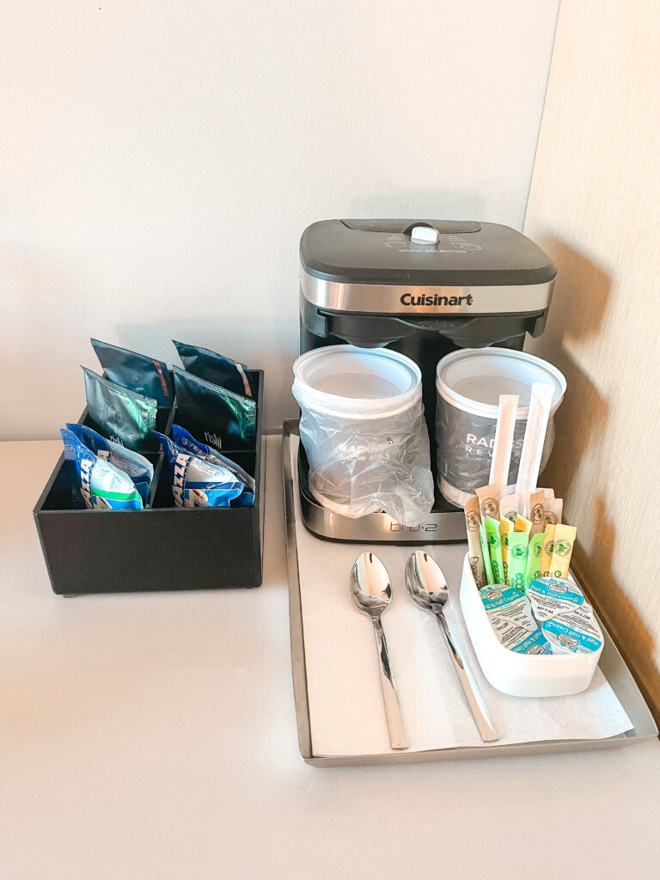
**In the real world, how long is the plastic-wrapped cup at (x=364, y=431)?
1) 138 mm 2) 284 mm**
1

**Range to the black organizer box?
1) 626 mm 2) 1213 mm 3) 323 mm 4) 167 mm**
1

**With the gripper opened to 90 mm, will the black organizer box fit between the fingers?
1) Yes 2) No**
2

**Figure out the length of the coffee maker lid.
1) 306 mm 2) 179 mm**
2

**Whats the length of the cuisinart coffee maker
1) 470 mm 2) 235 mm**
2

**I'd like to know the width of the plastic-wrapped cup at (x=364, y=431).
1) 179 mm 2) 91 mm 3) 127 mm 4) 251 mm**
2

